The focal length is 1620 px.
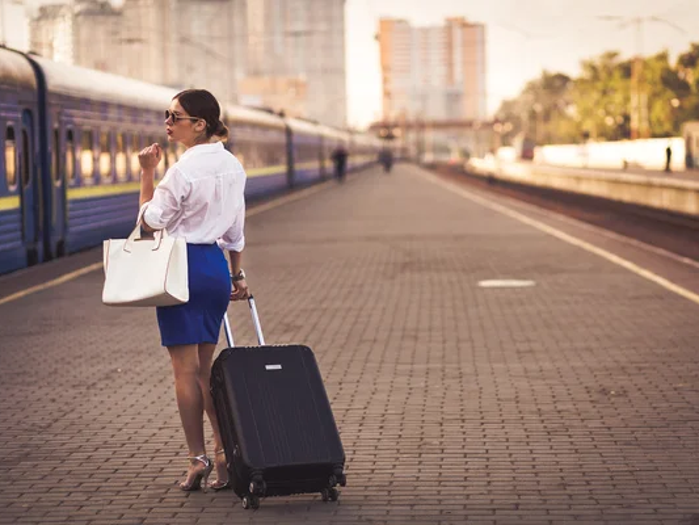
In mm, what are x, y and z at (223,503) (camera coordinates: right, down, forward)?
(-546, 1043, 7046)

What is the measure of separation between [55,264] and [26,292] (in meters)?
4.24

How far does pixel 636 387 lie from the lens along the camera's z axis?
10397 mm

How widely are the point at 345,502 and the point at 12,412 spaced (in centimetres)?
329

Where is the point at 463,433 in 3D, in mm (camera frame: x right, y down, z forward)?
(613, 920, 8731)

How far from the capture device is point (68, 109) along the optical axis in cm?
2423

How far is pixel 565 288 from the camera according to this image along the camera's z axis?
18237mm

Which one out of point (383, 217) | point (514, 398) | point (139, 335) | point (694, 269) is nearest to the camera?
point (514, 398)

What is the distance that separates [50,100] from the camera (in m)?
22.9

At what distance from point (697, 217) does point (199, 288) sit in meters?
35.1

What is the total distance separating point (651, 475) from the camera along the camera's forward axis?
24.6 feet

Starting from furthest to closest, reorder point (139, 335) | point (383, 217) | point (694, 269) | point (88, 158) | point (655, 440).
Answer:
point (383, 217) → point (88, 158) → point (694, 269) → point (139, 335) → point (655, 440)

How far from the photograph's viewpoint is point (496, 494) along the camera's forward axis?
714 cm

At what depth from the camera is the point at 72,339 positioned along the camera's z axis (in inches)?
534

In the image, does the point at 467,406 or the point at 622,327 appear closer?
the point at 467,406

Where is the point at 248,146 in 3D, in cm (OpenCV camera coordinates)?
(-323, -371, 5192)

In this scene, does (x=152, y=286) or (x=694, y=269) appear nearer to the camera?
(x=152, y=286)

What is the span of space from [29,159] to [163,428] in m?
13.3

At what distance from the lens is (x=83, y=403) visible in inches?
393

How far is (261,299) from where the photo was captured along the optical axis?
17177mm

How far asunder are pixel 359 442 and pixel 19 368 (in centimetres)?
404

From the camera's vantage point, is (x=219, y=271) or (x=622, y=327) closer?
(x=219, y=271)

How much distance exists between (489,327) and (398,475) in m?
6.80
